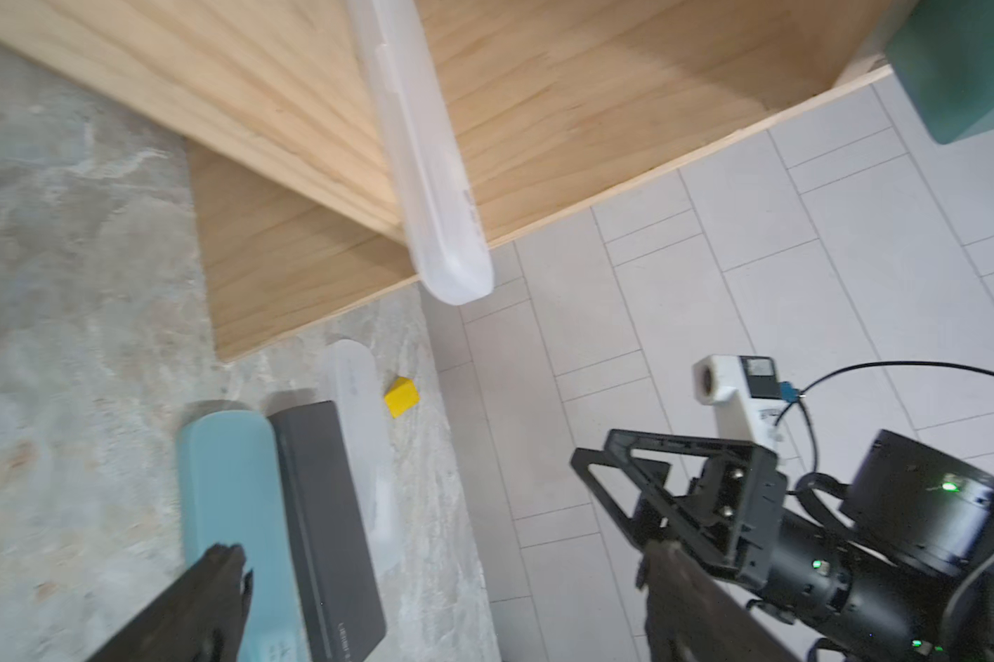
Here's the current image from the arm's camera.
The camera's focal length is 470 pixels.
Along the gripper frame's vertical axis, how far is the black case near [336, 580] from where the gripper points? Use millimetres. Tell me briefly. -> Go 275mm down.
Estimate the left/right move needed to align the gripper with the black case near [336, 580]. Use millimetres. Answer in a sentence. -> The lateral offset of the black case near [336, 580] from the gripper fingertips is 89mm to the left.
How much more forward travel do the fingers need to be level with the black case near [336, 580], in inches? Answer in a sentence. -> Along the gripper's pointing direction, the black case near [336, 580] lies ahead of the fingertips by 7.1in.
